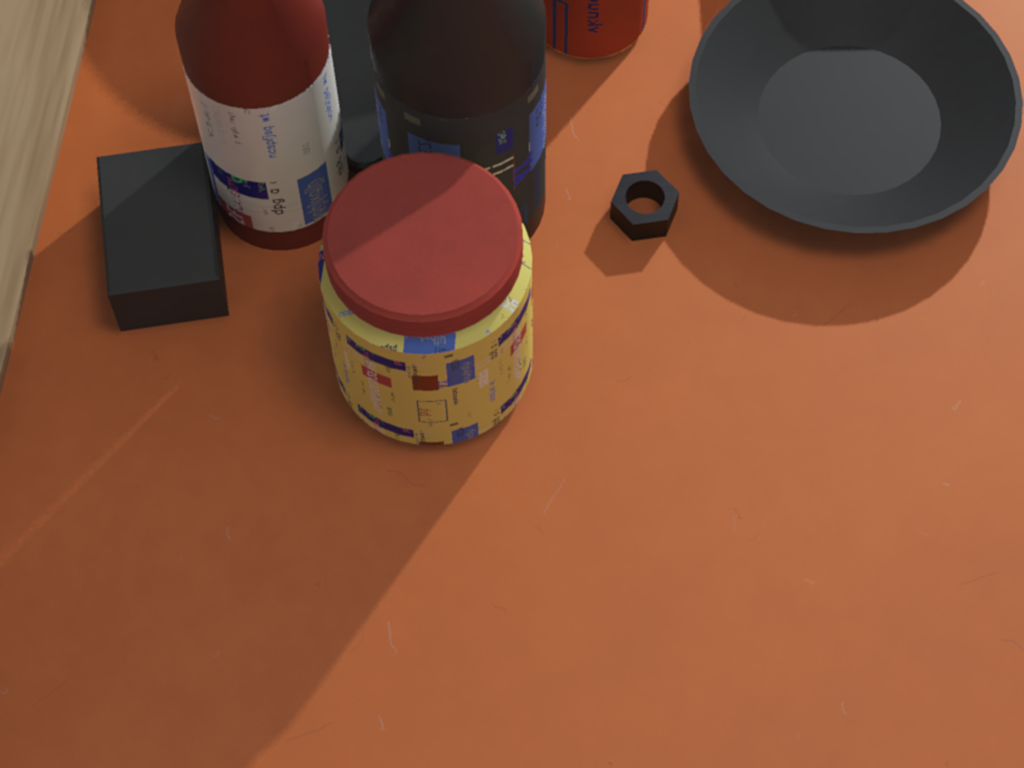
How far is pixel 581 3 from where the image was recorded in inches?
34.95

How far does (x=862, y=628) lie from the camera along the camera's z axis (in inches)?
31.35

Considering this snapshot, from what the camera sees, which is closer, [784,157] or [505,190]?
[505,190]

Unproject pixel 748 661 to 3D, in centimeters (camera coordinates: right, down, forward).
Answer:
(9.1, 10.6, 79.0)

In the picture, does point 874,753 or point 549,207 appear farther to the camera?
point 549,207

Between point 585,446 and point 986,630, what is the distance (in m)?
0.17

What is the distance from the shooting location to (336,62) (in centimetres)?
91.7

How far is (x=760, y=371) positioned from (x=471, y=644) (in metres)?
0.17

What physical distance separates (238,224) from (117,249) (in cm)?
5.5

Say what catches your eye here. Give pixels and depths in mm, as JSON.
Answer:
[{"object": "plate", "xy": [856, 108], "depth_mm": 907}, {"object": "block", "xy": [161, 237], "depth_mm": 847}]

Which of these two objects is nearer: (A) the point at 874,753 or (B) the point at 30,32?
(A) the point at 874,753

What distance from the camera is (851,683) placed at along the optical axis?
786 mm

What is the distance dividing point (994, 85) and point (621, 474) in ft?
0.80

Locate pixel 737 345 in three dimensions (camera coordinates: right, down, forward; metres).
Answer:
(0.094, -0.016, 0.856)

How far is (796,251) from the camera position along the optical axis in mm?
877

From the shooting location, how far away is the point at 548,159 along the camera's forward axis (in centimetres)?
90.1

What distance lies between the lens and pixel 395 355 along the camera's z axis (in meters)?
0.77

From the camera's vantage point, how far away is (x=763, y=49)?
3.007 ft
